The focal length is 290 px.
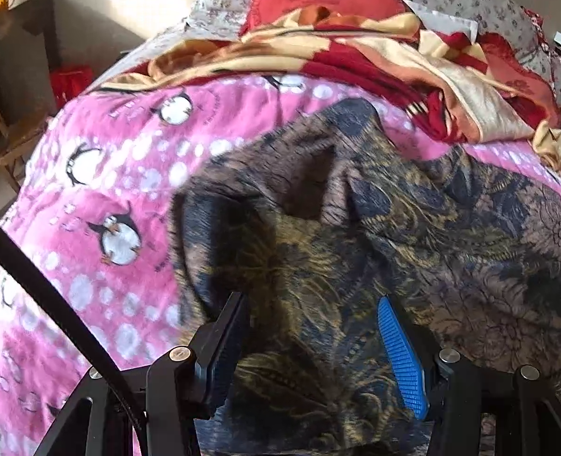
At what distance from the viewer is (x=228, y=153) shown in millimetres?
200

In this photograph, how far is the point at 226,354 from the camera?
8.8 centimetres

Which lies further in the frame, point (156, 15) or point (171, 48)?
point (156, 15)

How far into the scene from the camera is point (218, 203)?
0.170 metres

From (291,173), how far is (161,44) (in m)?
0.641

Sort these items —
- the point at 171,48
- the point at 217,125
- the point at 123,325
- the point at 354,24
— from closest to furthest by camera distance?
the point at 123,325 → the point at 217,125 → the point at 171,48 → the point at 354,24

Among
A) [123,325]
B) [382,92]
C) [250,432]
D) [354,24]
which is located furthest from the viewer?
[354,24]

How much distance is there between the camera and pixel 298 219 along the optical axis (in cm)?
18.4

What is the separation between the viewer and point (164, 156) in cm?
22.4

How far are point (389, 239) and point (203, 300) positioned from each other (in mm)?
127

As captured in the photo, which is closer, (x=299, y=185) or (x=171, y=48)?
(x=299, y=185)

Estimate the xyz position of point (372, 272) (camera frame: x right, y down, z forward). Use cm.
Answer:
(6.0, 2.9, 18.1)

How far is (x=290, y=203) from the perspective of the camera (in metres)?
0.186

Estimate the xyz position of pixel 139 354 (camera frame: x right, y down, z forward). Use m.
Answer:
(-0.090, 0.077, 0.152)

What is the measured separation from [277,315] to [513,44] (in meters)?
1.071

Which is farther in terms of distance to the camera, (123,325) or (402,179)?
(402,179)

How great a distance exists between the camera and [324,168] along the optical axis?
20.3 centimetres

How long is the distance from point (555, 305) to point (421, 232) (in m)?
0.158

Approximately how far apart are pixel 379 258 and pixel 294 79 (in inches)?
7.83

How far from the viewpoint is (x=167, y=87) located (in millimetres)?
267

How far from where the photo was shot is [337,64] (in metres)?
0.274

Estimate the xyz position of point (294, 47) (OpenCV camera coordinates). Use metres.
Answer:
(0.011, -0.206, 0.283)

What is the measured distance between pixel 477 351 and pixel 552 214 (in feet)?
0.542
